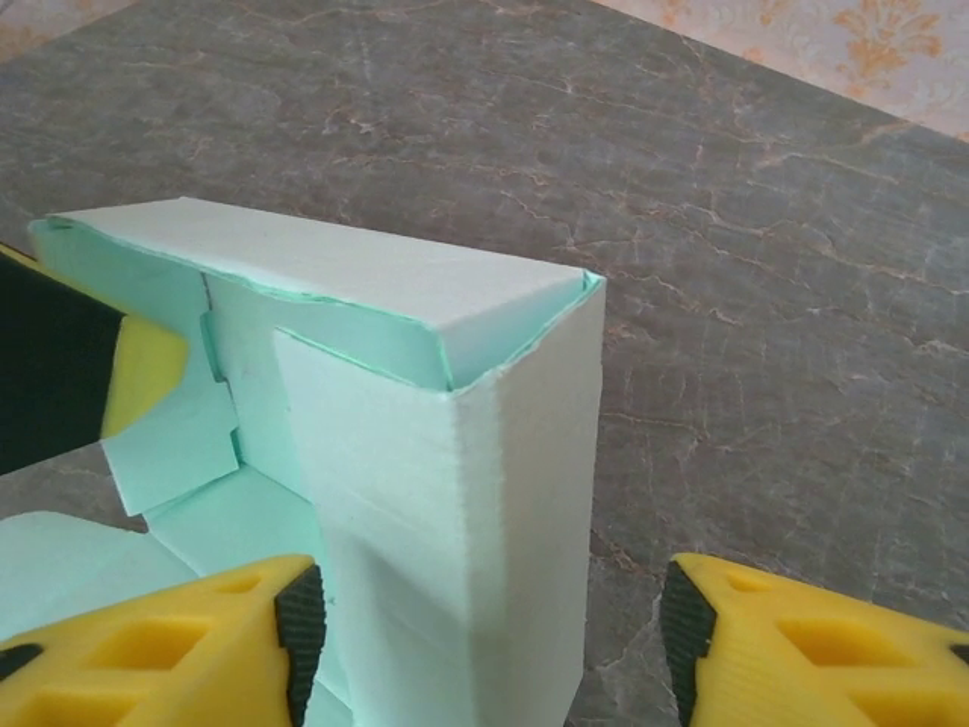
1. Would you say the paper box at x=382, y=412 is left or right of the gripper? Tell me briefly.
My answer: left.
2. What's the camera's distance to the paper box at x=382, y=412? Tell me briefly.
Depth: 0.084 m.
